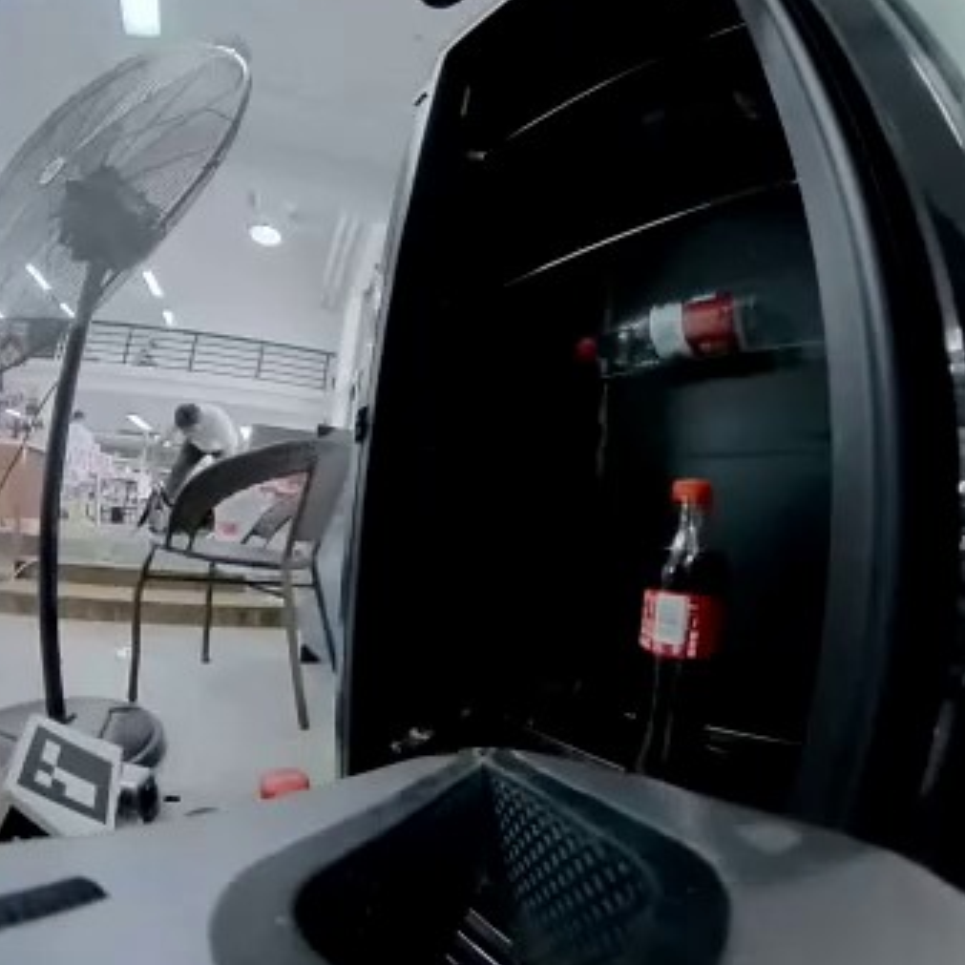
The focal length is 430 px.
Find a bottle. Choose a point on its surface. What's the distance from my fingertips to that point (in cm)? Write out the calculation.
Where the fingertips would meet: at (466, 745), depth: about 10.7 cm
Bottle: at (682, 619), depth: about 27.8 cm
Ahead = object depth - fingertip depth = 27.8 - 10.7 = 17.1 cm
Right of the fingertips: about 13.6 cm
Down from the fingertips: about 0.0 cm
Distance = sqrt(ahead^2 + right^2 + down^2) = sqrt(17.1^2 + 13.6^2 + 0.0^2) = 21.8 cm
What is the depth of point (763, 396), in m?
0.406
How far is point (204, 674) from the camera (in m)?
1.225
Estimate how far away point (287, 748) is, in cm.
86.5
